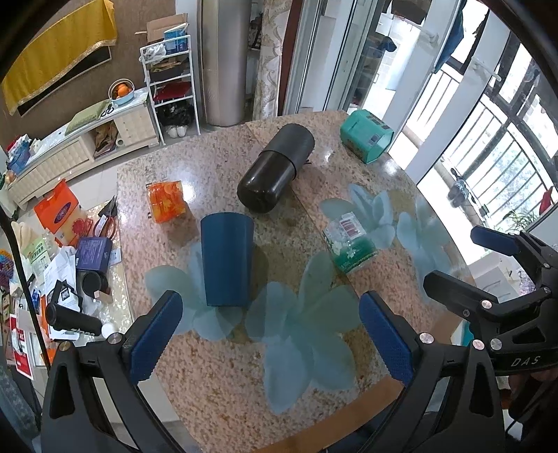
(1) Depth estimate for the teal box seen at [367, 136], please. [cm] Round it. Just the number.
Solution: 39
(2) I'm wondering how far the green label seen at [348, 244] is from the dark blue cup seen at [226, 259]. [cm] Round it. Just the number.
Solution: 17
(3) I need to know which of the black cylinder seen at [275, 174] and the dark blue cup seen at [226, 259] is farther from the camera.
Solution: black cylinder
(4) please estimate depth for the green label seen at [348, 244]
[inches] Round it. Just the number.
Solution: 11
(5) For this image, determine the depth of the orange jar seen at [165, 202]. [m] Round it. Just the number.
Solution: 0.29
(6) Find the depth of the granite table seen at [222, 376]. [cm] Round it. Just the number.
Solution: 24
